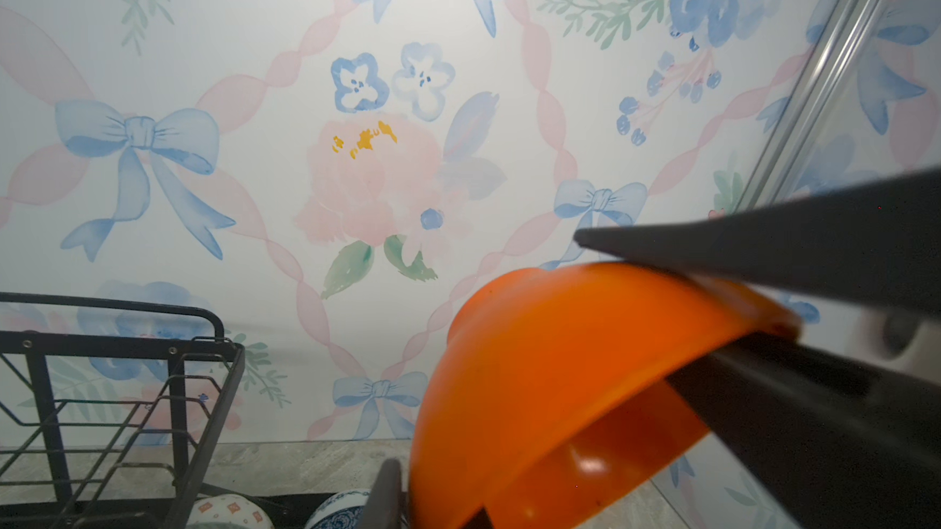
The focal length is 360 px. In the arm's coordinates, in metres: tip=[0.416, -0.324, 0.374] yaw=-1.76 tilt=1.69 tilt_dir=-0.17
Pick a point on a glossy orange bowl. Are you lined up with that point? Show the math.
Glossy orange bowl: pixel (559, 386)
Where the gripper would land if lowered straight down: (420, 479)
Gap right in the image: about 0.015 m
Gap up in the image: about -0.020 m, after correcting for the viewing angle (in raw pixels, the point is above the landing spot)
Image right, in the arm's axes = (cos(yaw), sin(yaw)) = (cos(-1.76), sin(-1.76)) = (-0.188, -0.982)
Image up, in the arm's axes = (-sin(yaw), cos(yaw)) = (0.982, -0.188)
Move = gap right * image right + gap up * image up = 0.015 * (-0.188, -0.982) + (-0.020) * (0.982, -0.188) = (-0.022, -0.011) m
New position = tip + move = (0.416, -0.324) + (-0.022, -0.011) = (0.394, -0.335) m
Distance to move = sqrt((-0.022)^2 + (-0.011)^2) = 0.025 m
Lined up (within 0.02 m)? 0.025 >= 0.02, so no
